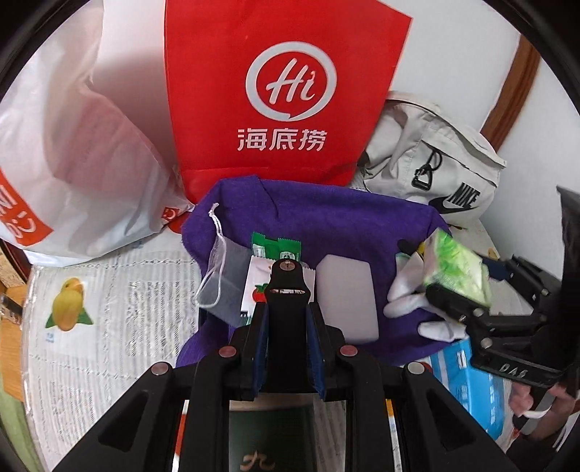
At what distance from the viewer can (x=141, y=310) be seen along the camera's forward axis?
0.592 ft

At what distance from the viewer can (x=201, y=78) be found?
0.136m

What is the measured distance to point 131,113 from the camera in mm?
165

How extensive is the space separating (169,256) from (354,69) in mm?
270

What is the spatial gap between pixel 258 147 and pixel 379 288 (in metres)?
0.205

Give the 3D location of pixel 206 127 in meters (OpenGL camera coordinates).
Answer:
(-0.077, 0.121, -0.181)

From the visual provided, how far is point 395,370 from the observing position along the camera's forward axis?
7.1 centimetres

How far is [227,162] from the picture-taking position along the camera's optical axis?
0.736ft

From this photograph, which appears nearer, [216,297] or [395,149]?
[216,297]

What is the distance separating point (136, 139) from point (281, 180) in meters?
0.170

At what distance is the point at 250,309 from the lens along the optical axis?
0.171 meters

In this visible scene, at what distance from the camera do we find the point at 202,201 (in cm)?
21.5

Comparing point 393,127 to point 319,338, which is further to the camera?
point 393,127

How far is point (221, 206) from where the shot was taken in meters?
0.227

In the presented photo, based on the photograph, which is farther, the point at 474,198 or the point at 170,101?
the point at 474,198

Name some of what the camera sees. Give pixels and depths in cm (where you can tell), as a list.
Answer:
- fruit-print tablecloth [91,309]
- dark green box [272,443]: 9.5 cm
- white plastic bag [73,145]
- blue tissue pack [471,392]
- tomato snack packet [257,287]: 18.5 cm
- grey Nike bag [435,171]: 25.1 cm

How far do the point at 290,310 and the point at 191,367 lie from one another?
6.4 cm

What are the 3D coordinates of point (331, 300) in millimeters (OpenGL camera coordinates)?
(38, -41, -184)
